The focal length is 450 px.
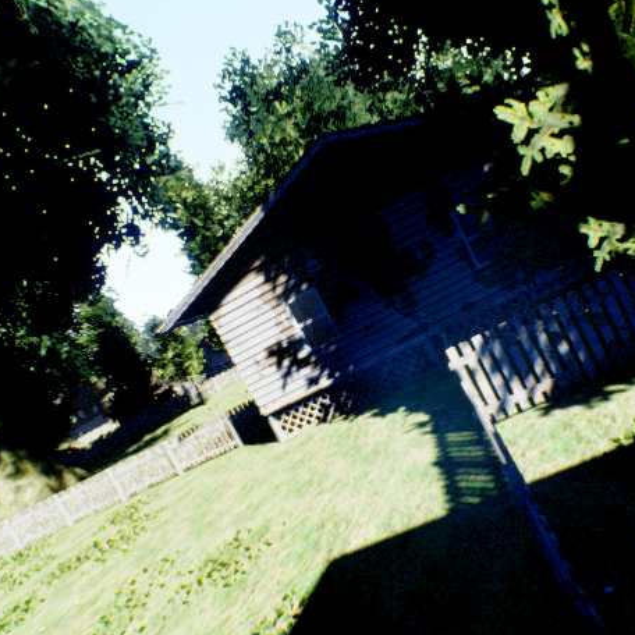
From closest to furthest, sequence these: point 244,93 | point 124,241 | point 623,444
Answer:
1. point 623,444
2. point 124,241
3. point 244,93

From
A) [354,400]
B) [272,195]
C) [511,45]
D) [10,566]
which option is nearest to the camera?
[511,45]

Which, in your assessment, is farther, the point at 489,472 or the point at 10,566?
the point at 10,566

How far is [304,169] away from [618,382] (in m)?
8.66

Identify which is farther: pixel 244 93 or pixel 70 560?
pixel 244 93

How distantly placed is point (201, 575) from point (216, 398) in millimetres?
27274

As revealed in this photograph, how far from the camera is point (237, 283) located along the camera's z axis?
1254 cm

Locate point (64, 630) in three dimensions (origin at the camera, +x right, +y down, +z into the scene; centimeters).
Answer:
(-462, 575, 830)

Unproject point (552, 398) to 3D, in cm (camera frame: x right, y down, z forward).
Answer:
(385, 133, 709)

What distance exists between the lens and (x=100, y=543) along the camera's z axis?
12.4 m

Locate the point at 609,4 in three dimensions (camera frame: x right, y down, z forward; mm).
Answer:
(4429, -4733, 6641)

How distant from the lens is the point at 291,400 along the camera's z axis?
497 inches

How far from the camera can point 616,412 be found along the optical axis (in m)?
5.81

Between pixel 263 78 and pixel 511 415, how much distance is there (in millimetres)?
66214

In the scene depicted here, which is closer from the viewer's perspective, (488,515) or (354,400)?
(488,515)

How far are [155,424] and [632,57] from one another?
43283 mm

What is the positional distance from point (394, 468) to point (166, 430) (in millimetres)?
28657

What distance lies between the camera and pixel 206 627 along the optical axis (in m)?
6.02

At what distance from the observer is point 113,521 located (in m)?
13.9

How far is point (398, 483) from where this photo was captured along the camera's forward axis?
23.1 feet

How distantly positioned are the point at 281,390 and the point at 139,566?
531cm

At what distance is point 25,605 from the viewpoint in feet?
35.2

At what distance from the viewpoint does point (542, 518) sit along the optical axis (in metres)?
2.80
